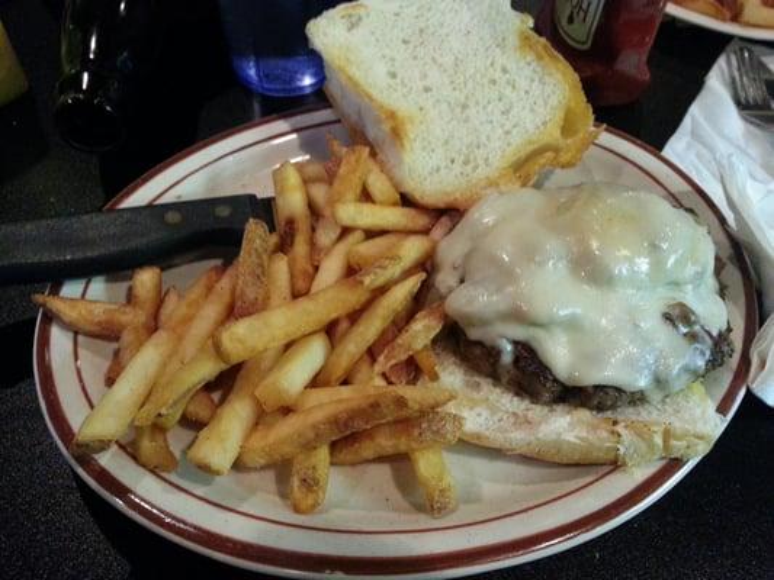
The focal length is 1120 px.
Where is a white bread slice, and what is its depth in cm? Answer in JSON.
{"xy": [580, 424], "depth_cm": 44.9}
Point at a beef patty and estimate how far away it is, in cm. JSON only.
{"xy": [578, 396], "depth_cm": 44.9}
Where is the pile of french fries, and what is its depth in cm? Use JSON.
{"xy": [286, 341], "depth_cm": 44.2}
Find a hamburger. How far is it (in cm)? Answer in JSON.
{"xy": [583, 325], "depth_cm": 44.7}
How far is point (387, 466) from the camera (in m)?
0.462
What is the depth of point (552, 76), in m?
0.546
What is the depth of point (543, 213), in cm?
47.9
